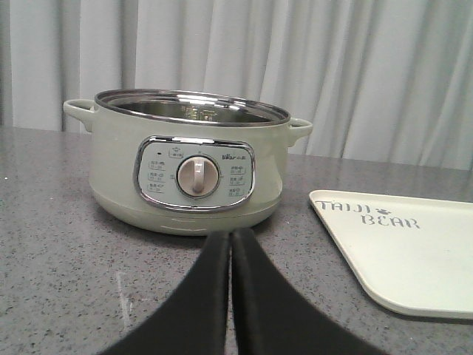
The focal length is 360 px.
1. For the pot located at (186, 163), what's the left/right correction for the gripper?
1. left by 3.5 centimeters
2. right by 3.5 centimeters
1. left by 3.5 centimeters
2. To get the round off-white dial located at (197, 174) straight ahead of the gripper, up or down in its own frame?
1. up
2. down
2. down
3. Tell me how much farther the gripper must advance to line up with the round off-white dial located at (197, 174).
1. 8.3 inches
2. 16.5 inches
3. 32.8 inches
1. 8.3 inches
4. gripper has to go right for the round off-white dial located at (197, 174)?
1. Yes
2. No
2. No
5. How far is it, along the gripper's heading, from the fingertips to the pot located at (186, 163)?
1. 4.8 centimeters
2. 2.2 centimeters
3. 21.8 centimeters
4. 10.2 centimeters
3. 21.8 centimeters
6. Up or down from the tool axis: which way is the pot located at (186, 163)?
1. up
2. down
2. down
